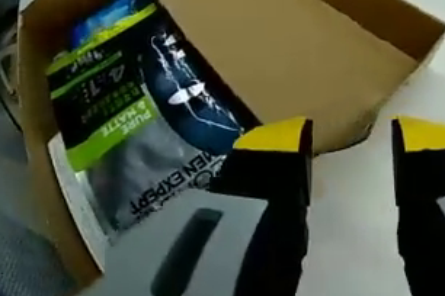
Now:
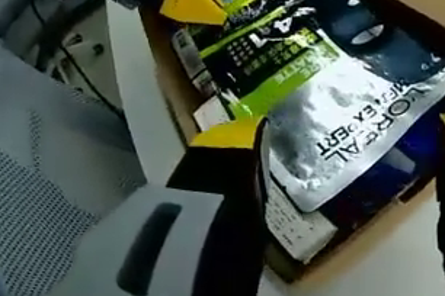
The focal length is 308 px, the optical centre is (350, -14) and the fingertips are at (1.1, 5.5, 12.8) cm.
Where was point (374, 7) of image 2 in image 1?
[195, 64]
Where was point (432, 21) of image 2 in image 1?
[232, 91]
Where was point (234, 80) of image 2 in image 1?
[70, 127]
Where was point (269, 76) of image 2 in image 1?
[98, 127]
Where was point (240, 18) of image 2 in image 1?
[86, 61]
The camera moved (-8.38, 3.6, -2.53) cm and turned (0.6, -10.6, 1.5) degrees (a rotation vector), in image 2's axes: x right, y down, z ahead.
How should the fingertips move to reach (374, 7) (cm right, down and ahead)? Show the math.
In image 1: (195, 64)
Lens distortion: too large to triangulate
Depth: about 21.4 cm
Right of the camera = (x - centre x) * depth / focal length = (374 - 350) * 21.4 / 308 = 1.7 cm
Down from the camera = (y - centre y) * depth / focal length = (7 - (-14)) * 21.4 / 308 = 1.5 cm
Offset = (right, down, depth) - fingertips = (1.7, 1.5, 21.4) - (1.1, 5.5, 12.8) = (0.6, -4.0, 8.6) cm
Is that point where the fingertips would close? no
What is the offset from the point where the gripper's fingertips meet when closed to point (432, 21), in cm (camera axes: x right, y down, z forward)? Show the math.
In image 1: (232, 91)
Lens distortion: too large to triangulate
Depth: about 18.1 cm
Right of the camera: about 5.0 cm
Down from the camera: about 2.1 cm
Offset = (right, down, depth) - fingertips = (5.0, 2.1, 18.1) - (1.1, 5.5, 12.8) = (3.9, -3.4, 5.3) cm
Is that point where the fingertips would close? no
